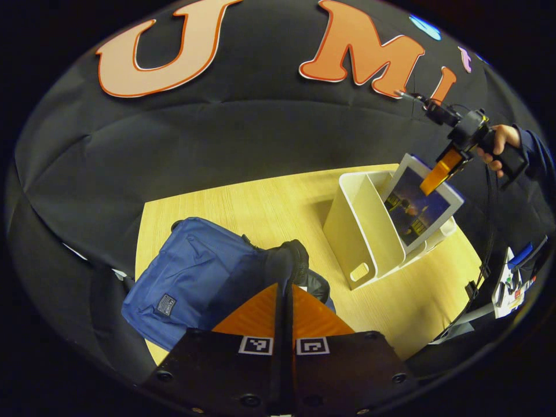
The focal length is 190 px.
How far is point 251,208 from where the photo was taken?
555mm

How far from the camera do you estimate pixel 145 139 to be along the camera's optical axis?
33.2 centimetres

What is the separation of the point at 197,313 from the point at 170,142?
0.43 meters

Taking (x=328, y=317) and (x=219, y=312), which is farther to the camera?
(x=219, y=312)

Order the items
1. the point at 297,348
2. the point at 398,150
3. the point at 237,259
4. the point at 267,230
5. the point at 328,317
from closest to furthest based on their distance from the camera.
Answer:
the point at 297,348, the point at 328,317, the point at 237,259, the point at 267,230, the point at 398,150

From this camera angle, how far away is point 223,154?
0.47 m

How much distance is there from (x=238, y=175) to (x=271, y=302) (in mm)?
508

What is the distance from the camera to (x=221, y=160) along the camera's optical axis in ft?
1.59

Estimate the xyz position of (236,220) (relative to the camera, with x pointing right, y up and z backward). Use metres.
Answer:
(-0.119, -0.038, -0.522)

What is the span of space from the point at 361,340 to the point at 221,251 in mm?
337

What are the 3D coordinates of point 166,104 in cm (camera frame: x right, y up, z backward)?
(-23.6, 25.2, -28.0)

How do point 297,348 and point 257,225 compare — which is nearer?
point 297,348

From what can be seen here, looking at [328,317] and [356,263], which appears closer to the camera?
[328,317]

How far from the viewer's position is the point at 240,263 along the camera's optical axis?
1.151ft

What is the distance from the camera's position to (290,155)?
54.9 centimetres

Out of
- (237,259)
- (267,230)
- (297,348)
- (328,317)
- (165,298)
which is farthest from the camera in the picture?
(267,230)

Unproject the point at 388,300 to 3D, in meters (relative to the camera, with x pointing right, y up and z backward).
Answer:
(0.288, -0.268, -0.361)

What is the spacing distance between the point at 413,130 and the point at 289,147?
54.8cm

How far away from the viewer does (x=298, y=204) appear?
22.71 inches

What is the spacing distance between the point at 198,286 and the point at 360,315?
364 millimetres

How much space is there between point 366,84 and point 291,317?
55.3cm

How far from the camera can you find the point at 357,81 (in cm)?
32.5

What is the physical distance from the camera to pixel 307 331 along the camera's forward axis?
7.5 centimetres
